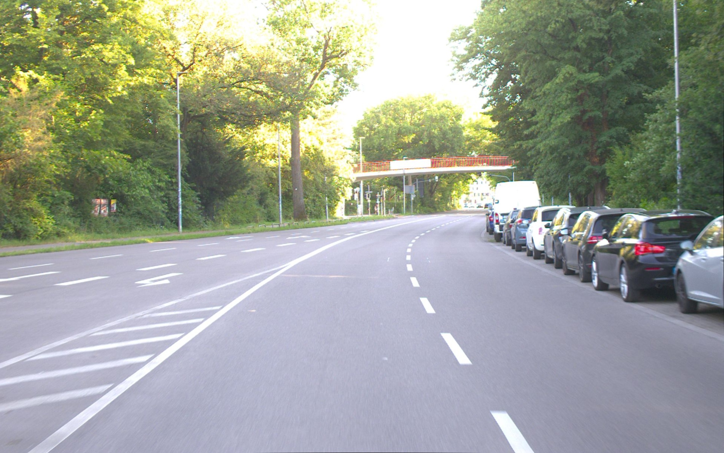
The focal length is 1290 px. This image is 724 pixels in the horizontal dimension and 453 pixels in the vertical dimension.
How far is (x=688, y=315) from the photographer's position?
18.7 meters

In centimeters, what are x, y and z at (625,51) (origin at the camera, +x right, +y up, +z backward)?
(1217, 777, -5921)

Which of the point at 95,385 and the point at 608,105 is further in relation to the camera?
the point at 608,105

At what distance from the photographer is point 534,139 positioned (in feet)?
235

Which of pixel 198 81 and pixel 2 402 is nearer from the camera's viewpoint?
pixel 2 402

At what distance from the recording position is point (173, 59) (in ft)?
211

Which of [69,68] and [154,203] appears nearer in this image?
[69,68]

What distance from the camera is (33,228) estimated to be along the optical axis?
167 ft

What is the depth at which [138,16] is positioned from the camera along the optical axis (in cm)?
6071

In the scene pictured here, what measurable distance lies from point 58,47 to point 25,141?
1329cm

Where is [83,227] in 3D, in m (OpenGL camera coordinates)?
(-11.68, -0.24, -54.76)

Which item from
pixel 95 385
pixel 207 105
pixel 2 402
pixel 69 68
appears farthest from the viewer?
pixel 207 105

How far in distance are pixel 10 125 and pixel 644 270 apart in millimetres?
31902

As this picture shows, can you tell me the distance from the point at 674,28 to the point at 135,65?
1035 inches

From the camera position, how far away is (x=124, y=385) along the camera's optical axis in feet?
37.6

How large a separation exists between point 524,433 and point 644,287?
11696mm

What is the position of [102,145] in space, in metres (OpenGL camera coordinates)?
(-12.23, 3.62, -61.34)

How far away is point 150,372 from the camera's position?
40.4 feet

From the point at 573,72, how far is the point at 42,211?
23399mm

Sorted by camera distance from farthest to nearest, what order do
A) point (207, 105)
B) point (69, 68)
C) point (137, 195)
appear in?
1. point (207, 105)
2. point (137, 195)
3. point (69, 68)

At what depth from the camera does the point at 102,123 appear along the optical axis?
58293 mm

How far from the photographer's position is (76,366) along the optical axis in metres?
12.6

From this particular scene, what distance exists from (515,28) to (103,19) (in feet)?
60.3
